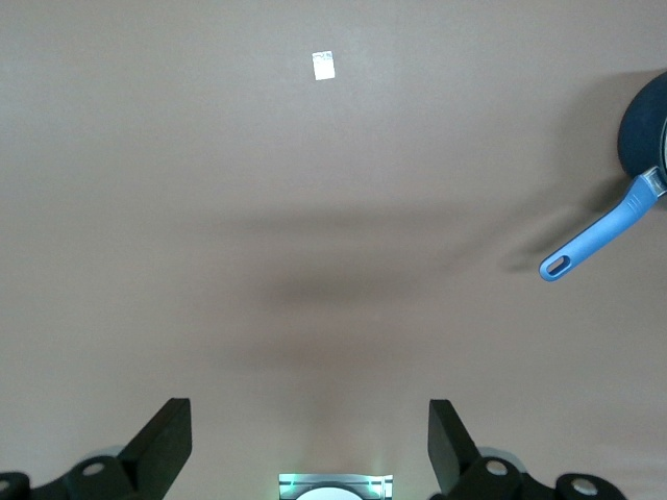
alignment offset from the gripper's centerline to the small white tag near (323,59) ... 0.006 m to the left, 0.271 m up
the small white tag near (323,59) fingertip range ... 0.445 m
